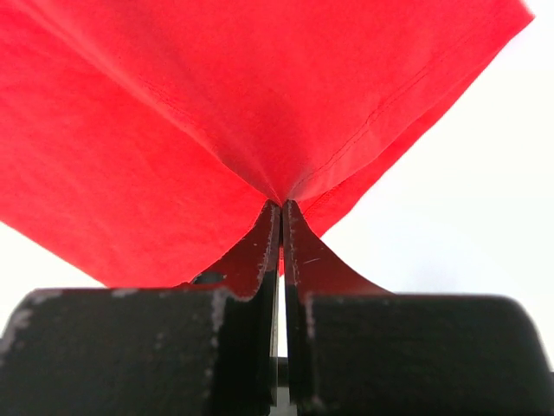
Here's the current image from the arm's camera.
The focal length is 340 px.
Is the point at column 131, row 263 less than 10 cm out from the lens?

No.

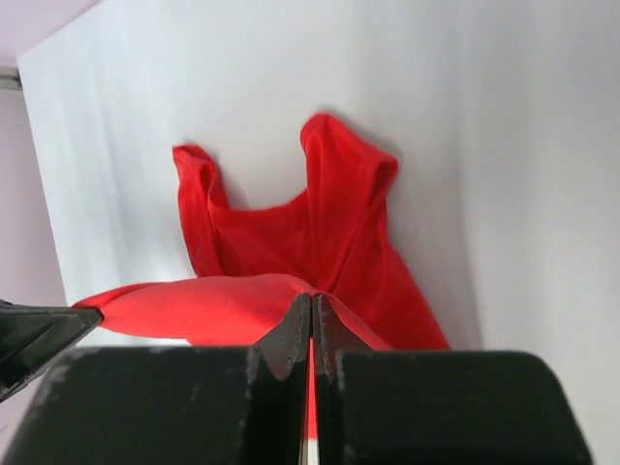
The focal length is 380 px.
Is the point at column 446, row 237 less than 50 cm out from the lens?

Yes.

